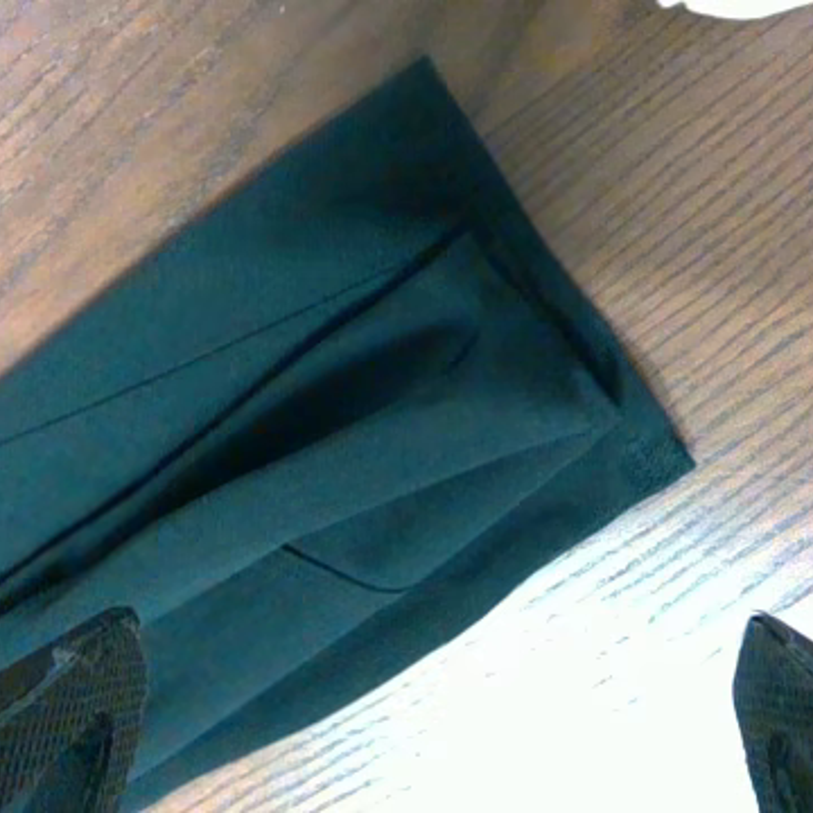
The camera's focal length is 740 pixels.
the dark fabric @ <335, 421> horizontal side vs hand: left
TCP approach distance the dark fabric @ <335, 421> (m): 0.113
